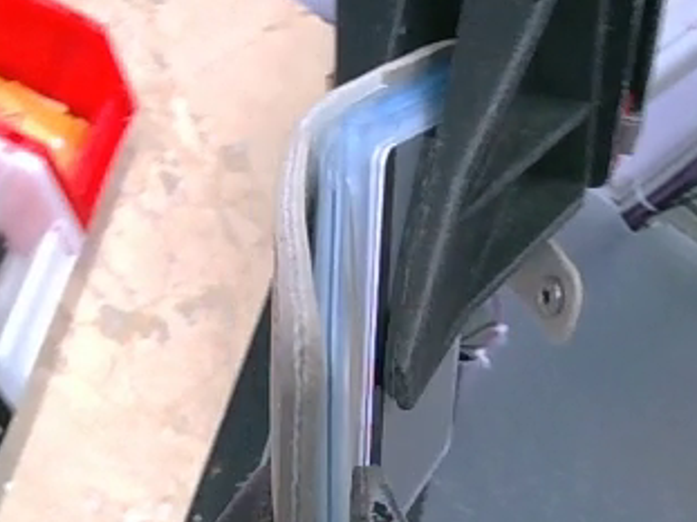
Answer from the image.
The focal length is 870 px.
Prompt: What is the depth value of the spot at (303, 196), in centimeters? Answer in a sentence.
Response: In camera coordinates, the spot at (303, 196) has a depth of 12.3 cm.

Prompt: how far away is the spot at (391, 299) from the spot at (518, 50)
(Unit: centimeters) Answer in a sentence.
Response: As the crow flies, the spot at (518, 50) to the spot at (391, 299) is 4.9 cm.

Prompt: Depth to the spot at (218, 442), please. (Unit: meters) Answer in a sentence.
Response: The spot at (218, 442) appears at a camera distance of 0.537 m.

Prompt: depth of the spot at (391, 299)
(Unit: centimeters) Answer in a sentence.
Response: Seen from the camera, the spot at (391, 299) lies at a depth of 15.8 cm.

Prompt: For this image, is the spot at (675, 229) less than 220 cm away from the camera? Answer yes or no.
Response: Yes

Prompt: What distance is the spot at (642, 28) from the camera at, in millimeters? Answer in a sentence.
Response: Looking through the camera, the spot at (642, 28) is about 191 mm away.

